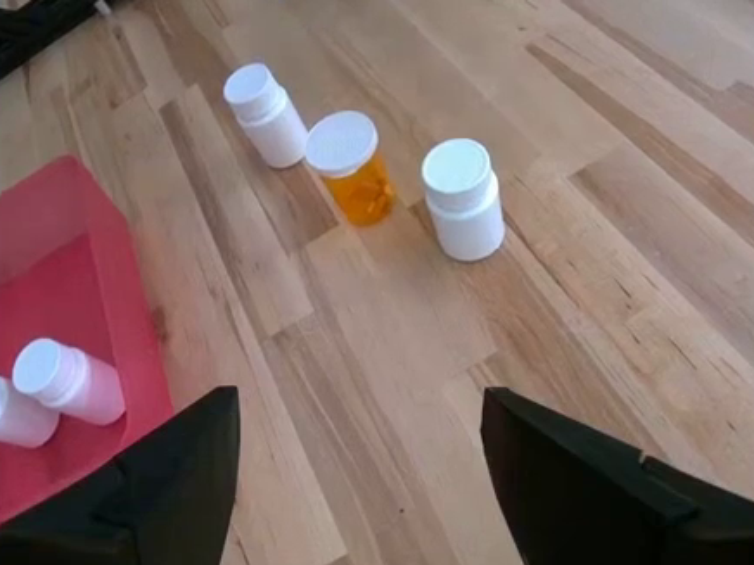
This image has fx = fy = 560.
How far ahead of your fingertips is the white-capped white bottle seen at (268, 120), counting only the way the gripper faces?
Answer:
12.5 in
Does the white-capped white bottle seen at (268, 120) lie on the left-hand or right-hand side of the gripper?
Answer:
Left
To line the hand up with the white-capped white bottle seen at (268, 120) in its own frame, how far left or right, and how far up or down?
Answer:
Left: 1.8 in, up: 1.7 in
